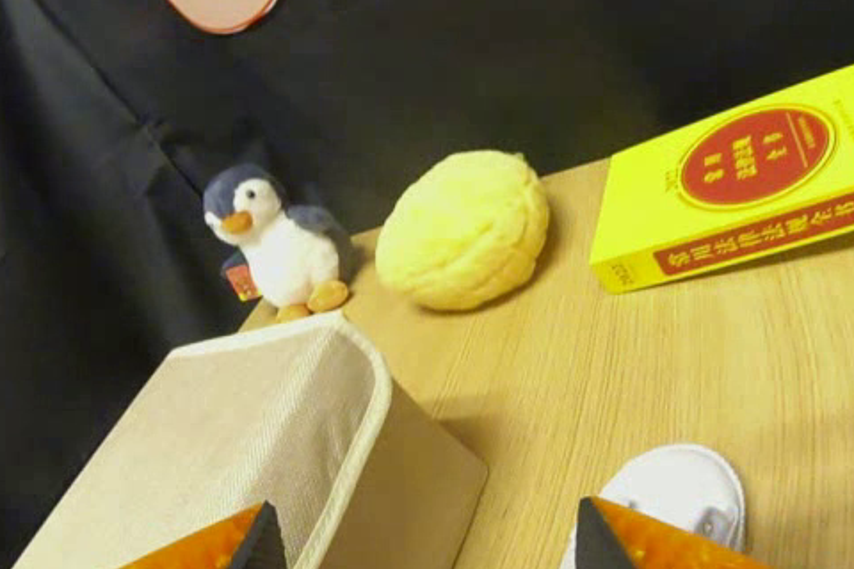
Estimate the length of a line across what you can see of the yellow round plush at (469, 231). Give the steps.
Actual span ≈ 14.4 cm
Endpoints: (381, 231), (545, 231)
Span in the image = 545 − 381 = 164 px
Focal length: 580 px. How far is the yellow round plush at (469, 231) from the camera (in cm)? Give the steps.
Distance from the camera = focal length × actual span / span in the image = 580 × 14.4 / 164 = 50.9 cm
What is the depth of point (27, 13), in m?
0.91
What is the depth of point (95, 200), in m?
1.05
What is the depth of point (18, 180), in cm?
94.3
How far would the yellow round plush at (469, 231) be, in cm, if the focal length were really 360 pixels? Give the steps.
Distance from the camera = focal length × actual span / span in the image = 360 × 14.4 / 164 = 31.6 cm
